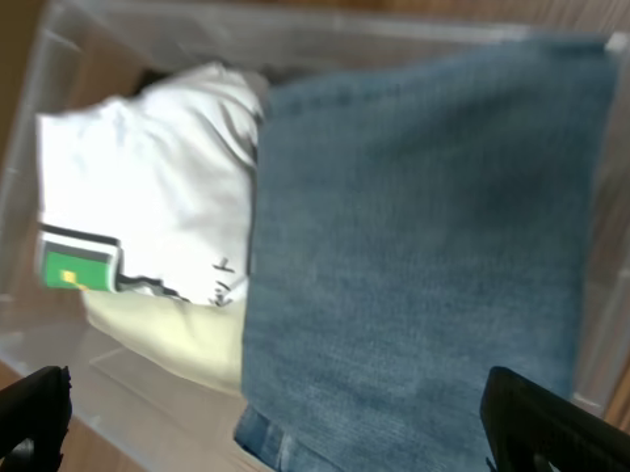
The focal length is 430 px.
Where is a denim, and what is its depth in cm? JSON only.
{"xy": [428, 159], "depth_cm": 20.3}
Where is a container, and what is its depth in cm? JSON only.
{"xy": [163, 418], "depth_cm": 28.5}
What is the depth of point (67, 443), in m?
0.479
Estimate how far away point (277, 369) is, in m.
0.232
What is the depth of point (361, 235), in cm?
21.7
